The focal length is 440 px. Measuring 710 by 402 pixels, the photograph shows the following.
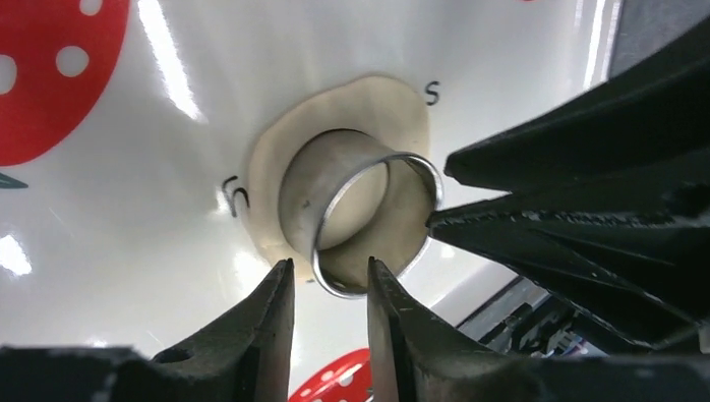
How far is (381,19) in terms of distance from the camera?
0.166 m

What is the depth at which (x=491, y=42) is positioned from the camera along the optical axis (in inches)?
8.20

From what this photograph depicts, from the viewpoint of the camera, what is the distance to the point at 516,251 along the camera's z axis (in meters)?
0.152

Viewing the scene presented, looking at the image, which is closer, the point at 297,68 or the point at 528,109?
the point at 297,68

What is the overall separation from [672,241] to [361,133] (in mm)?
107

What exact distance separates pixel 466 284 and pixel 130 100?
0.764ft

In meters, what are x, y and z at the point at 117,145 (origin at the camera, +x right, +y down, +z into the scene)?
(-0.071, -0.017, 0.128)

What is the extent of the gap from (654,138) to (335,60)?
105 mm

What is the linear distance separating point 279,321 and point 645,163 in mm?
121

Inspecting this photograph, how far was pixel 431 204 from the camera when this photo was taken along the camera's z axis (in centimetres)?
18.1

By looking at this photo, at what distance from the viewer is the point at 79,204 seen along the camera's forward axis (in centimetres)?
12.7

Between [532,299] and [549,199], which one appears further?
[532,299]

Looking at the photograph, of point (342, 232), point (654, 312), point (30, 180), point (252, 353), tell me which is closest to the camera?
point (252, 353)

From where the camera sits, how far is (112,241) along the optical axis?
0.138 metres

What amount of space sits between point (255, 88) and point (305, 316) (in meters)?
0.114

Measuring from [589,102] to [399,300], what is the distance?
8.6cm

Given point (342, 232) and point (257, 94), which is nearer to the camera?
point (257, 94)

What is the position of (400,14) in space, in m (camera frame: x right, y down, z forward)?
(0.017, -0.071, 0.171)

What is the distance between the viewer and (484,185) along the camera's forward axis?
174 millimetres

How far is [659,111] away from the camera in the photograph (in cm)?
12.6

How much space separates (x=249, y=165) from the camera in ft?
0.518

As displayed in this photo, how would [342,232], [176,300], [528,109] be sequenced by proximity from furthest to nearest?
1. [528,109]
2. [342,232]
3. [176,300]

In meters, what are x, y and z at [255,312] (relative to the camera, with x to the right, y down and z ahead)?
(-0.022, 0.025, 0.097)
